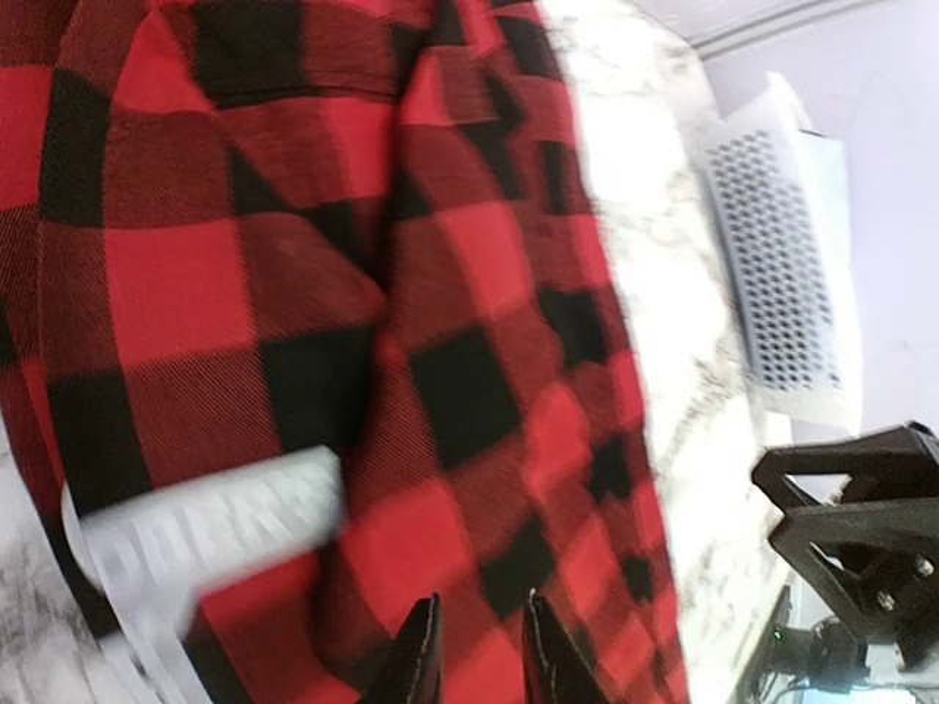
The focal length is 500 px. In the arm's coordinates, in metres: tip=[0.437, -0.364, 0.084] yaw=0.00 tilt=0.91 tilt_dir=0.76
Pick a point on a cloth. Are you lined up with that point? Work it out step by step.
Cloth: pixel (477, 653)
Where the gripper would land if it went straight down: (356, 568)
Gap right in the image ~ 0.052 m
Gap up in the image ~ -0.045 m
Image right, in the arm's axes = (cos(yaw), sin(yaw)) = (cos(0.00), sin(0.00)) = (1.000, 0.000)
Image up, in the arm's axes = (-sin(yaw), cos(yaw)) = (0.000, 1.000)
Move = gap right * image right + gap up * image up = 0.052 * (1.000, 0.000) + (-0.045) * (0.000, 1.000) = (0.052, -0.045) m
New position = tip + move = (0.437, -0.364) + (0.052, -0.045) = (0.489, -0.409) m
Distance to move = sqrt(0.052**2 + (-0.045)**2) = 0.069 m
Lined up (within 0.02 m)? 0.069 >= 0.02, so no
